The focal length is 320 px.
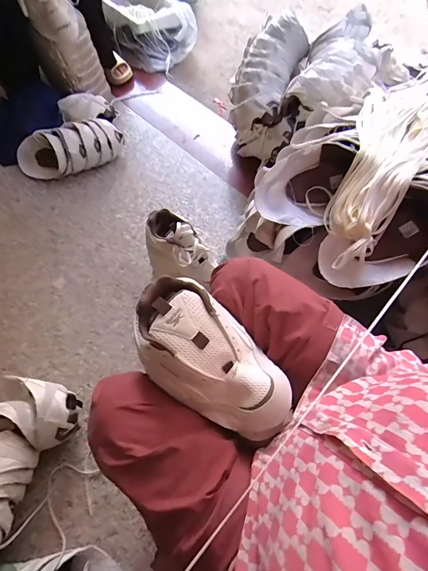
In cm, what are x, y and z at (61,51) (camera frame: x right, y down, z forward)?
(-50.7, -77.6, 106.8)

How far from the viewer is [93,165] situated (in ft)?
3.710

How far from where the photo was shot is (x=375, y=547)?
19.1 cm

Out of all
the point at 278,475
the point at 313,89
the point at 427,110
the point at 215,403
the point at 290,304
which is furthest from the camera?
the point at 313,89

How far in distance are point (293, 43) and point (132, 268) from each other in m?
0.831

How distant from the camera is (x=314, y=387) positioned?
42.0 centimetres

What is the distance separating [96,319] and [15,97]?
0.951 meters

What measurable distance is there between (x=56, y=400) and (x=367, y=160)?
2.639ft

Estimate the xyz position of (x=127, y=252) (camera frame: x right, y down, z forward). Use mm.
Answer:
(-271, -103, 1008)

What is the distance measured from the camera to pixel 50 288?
95.9 centimetres

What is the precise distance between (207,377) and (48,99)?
126.3cm

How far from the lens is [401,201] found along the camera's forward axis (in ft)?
1.986

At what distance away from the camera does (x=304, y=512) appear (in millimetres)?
251

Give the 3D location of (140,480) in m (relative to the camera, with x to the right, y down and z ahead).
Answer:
(-0.084, 0.220, 0.363)

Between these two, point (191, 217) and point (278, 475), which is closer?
point (278, 475)

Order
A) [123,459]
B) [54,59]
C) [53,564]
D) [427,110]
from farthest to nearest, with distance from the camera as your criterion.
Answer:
[54,59], [427,110], [53,564], [123,459]

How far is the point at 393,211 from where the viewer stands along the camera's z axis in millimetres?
594

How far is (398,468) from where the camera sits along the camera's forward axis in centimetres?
21.2

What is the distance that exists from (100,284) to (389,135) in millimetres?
806

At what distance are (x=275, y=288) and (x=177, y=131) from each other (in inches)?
41.21

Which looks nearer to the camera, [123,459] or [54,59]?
[123,459]

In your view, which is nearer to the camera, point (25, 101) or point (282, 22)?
point (282, 22)

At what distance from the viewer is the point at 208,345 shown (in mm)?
395
